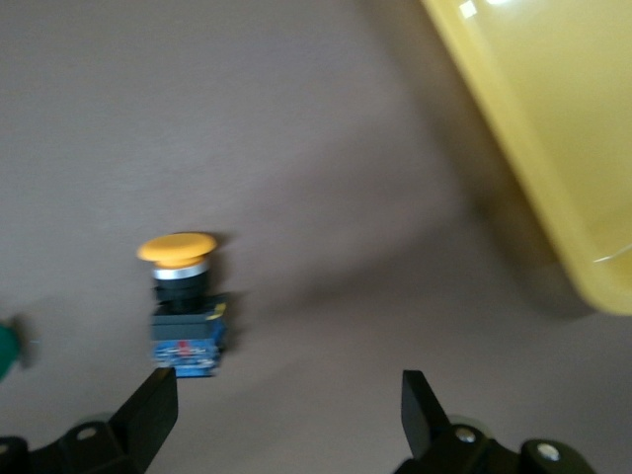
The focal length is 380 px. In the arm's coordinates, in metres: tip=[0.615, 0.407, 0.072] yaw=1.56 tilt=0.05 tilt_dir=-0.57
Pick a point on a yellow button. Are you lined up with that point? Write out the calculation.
Yellow button: at (174, 251)
Going straight down, the gripper lands at: (303, 313)
Offset right in the image ≈ -0.065 m
Offset up in the image ≈ 0.047 m
Image right, in the arm's axes = (cos(yaw), sin(yaw)) = (cos(1.56), sin(1.56)) = (0.011, 1.000)
Image up, in the arm's axes = (-sin(yaw), cos(yaw)) = (-1.000, 0.011)
Move = offset right · image right + offset up · image up = -0.065 · (0.011, 1.000) + 0.047 · (-1.000, 0.011) = (-0.048, -0.064) m
Goal = tip + move = (0.615, 0.407) + (-0.048, -0.064) = (0.567, 0.343) m
Distance to move = √((-0.048)² + (-0.064)²) = 0.080 m
Lined up (within 0.02 m)? 0.080 ≥ 0.02, so no
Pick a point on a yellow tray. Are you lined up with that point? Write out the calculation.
Yellow tray: at (545, 64)
Going straight down, the gripper lands at: (303, 313)
Offset right in the image ≈ 0.138 m
Offset up in the image ≈ 0.146 m
Image right, in the arm's axes = (cos(yaw), sin(yaw)) = (cos(1.56), sin(1.56)) = (0.011, 1.000)
Image up, in the arm's axes = (-sin(yaw), cos(yaw)) = (-1.000, 0.011)
Move = offset right · image right + offset up · image up = 0.138 · (0.011, 1.000) + 0.146 · (-1.000, 0.011) = (-0.144, 0.140) m
Goal = tip + move = (0.615, 0.407) + (-0.144, 0.140) = (0.471, 0.547) m
Distance to move = √((-0.144)² + 0.140²) = 0.201 m
Lined up (within 0.02 m)? 0.201 ≥ 0.02, so no
